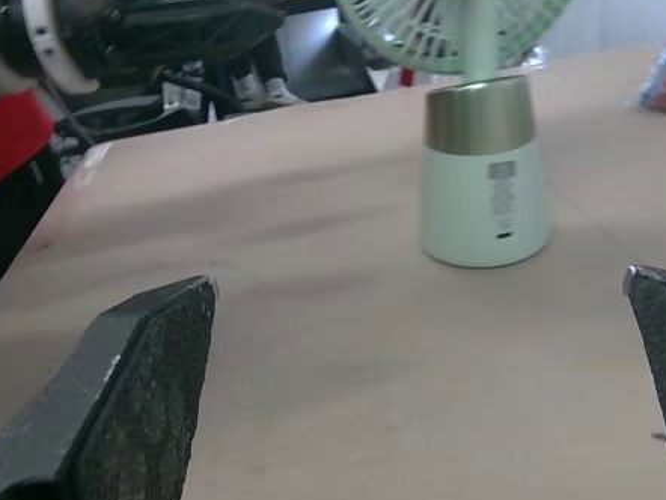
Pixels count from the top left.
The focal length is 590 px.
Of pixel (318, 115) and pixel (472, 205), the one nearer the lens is pixel (472, 205).
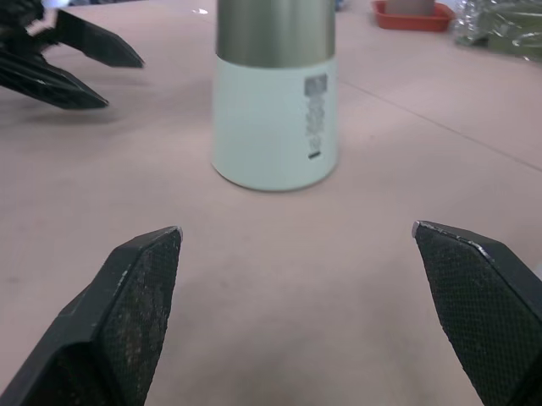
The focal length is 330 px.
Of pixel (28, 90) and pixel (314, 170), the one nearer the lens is pixel (314, 170).
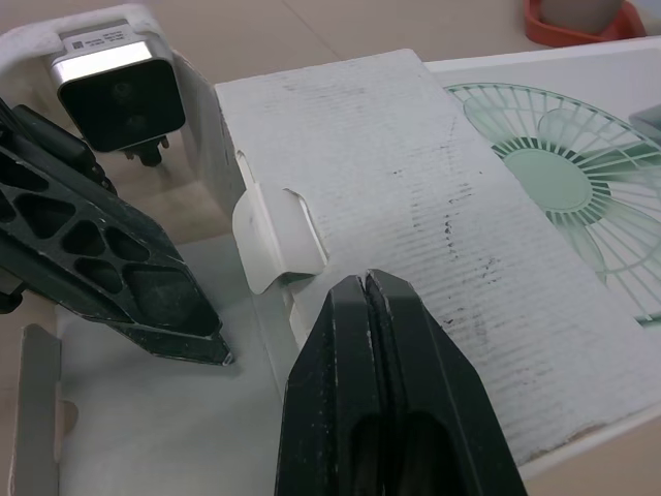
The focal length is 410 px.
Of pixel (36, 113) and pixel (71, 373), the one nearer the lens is pixel (36, 113).
